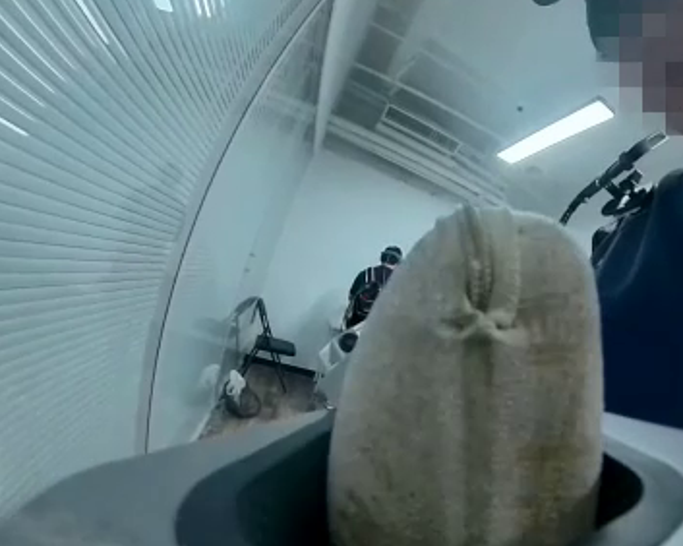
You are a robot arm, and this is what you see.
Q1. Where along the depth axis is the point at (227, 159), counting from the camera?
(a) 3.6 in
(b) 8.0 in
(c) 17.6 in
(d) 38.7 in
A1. (d)

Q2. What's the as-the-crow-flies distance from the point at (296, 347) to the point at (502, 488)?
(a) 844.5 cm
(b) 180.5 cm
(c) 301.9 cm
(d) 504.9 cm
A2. (c)

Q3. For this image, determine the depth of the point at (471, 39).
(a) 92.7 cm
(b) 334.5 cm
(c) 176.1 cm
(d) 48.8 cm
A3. (c)

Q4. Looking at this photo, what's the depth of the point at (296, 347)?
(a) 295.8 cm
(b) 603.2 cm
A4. (a)

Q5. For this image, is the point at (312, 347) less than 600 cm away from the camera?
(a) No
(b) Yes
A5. (b)

